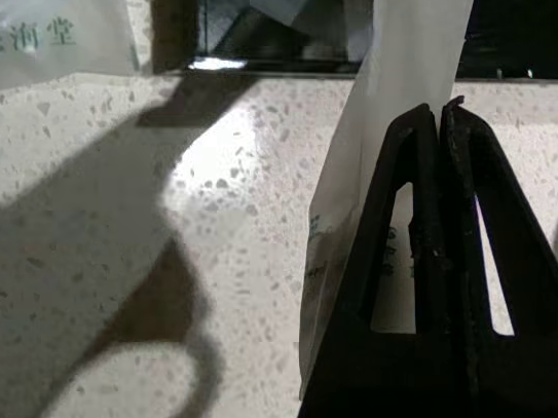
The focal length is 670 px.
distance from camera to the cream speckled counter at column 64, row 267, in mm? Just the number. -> 257
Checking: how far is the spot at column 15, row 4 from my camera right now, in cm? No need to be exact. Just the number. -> 23
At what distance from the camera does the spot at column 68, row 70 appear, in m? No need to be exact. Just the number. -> 0.24
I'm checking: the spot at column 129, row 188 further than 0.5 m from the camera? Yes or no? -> no
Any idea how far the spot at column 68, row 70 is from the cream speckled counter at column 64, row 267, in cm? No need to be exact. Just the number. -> 7
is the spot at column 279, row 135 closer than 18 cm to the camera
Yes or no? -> no
